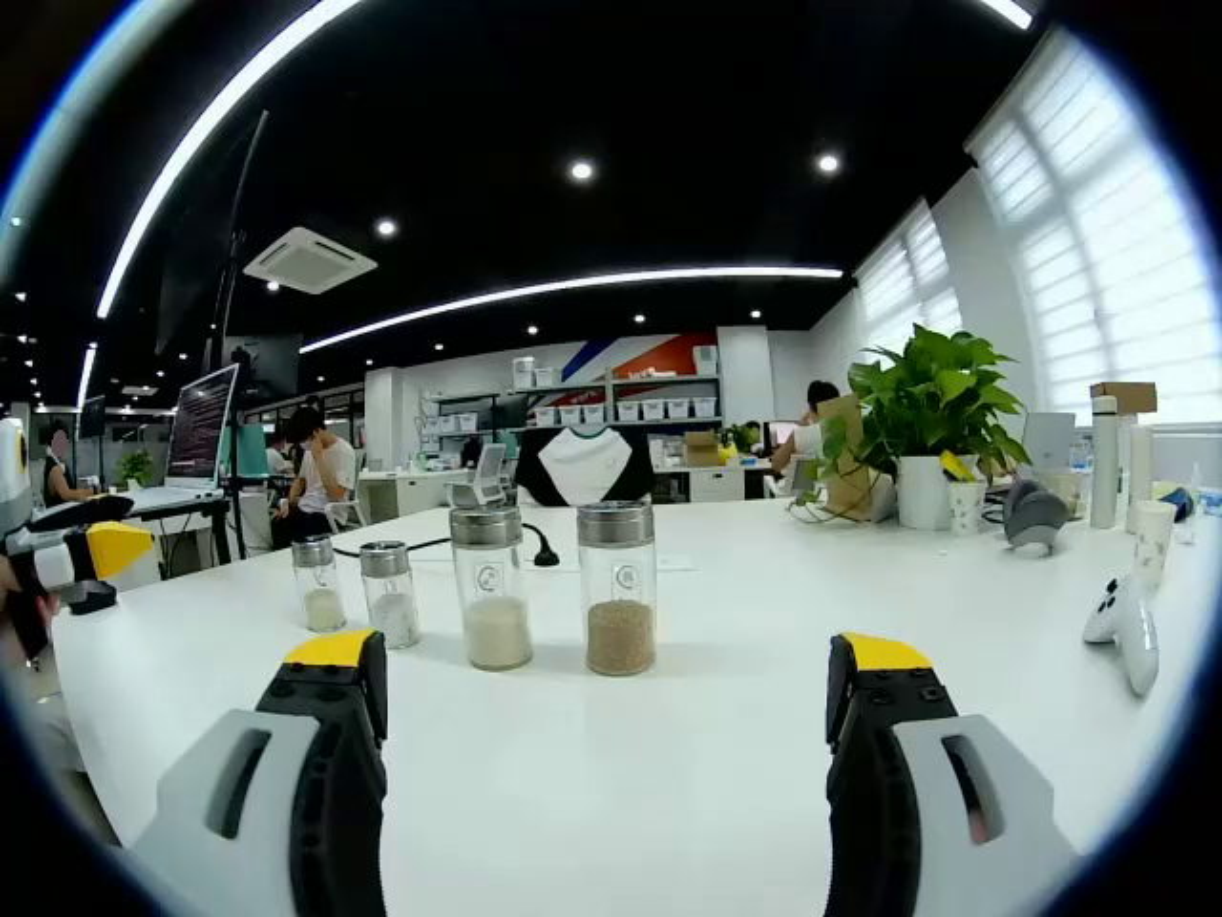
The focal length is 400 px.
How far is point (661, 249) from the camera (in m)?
3.53
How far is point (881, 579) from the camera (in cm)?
36.7
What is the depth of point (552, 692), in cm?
23.9
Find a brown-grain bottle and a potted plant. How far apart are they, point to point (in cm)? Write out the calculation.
Brown-grain bottle: pixel (617, 585), depth ≈ 25.9 cm
Potted plant: pixel (936, 428), depth ≈ 46.5 cm
Difference in the image plane ≈ 51.4 cm
Depth difference = 46.5 - 25.9 = 20.6 cm
Straight-line distance = √(difference in the image plane² + depth difference²) = √(51.4² + 20.6²) = 55.4 cm
